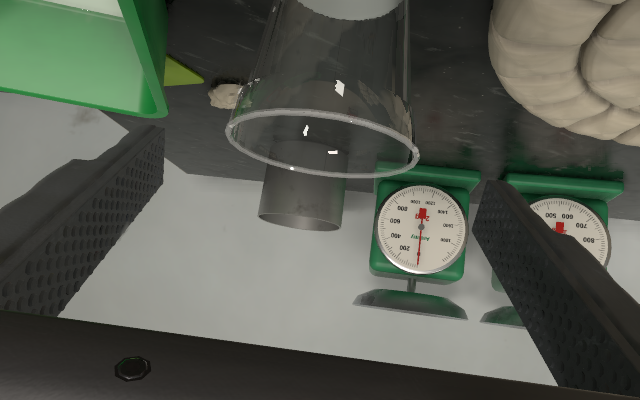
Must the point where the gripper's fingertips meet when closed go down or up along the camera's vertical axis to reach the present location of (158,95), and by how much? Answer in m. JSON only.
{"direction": "up", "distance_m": 0.062}

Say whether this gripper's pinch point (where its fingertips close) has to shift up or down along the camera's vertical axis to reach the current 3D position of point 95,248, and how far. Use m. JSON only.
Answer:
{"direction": "down", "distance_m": 0.021}

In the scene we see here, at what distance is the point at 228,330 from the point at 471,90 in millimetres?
612

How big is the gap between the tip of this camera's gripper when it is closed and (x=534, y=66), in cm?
19.2

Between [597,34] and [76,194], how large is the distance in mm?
294

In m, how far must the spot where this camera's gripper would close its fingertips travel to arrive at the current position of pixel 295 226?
0.502

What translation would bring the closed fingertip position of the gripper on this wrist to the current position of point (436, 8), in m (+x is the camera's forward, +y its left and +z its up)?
(0.123, -0.074, 0.116)

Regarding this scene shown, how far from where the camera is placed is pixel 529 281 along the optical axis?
0.517ft

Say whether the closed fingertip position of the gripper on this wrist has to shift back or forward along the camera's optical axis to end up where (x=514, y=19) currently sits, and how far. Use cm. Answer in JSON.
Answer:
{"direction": "forward", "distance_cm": 7.8}

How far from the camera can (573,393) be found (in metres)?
0.080

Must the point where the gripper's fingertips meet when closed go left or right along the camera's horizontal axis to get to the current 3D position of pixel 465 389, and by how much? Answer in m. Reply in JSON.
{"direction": "right", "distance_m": 0.020}

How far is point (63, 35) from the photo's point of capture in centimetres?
38.0

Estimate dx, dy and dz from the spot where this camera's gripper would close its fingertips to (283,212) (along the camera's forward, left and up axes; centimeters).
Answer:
(39.8, 4.5, -2.3)

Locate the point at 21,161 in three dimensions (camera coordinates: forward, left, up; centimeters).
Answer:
(100.1, 58.3, 7.5)

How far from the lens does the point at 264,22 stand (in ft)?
1.235

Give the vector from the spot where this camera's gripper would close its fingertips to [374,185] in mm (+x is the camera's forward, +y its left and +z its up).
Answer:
(536, -78, 13)

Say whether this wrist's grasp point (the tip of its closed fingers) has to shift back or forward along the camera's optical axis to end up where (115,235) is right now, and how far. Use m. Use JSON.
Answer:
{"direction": "back", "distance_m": 0.047}

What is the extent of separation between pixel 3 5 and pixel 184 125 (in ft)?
0.905

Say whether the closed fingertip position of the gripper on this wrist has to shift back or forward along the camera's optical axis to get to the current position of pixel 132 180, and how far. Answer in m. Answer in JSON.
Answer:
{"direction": "back", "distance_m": 0.039}

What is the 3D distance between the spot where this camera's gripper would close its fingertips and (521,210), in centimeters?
7.6
